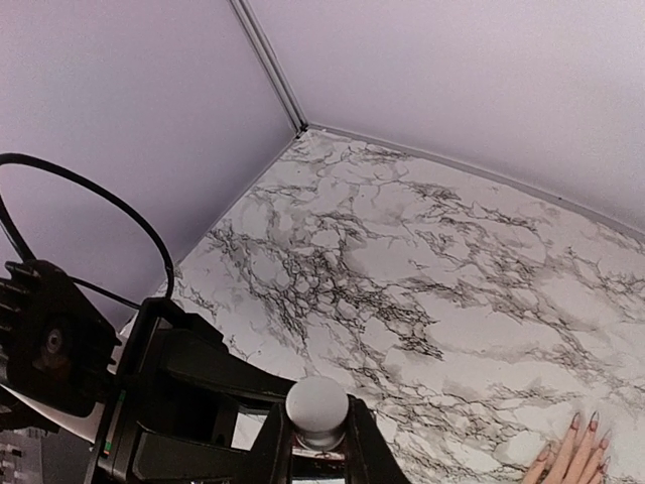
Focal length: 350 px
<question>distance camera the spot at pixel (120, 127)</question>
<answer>That's 0.582 meters.</answer>
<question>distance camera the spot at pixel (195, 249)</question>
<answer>That's 0.732 meters.</answer>
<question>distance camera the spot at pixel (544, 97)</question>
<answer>That's 0.398 meters.</answer>
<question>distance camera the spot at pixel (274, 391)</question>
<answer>That's 0.119 meters.</answer>
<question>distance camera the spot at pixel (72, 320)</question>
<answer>That's 0.083 meters.</answer>
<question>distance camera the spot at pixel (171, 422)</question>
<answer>That's 0.127 meters.</answer>
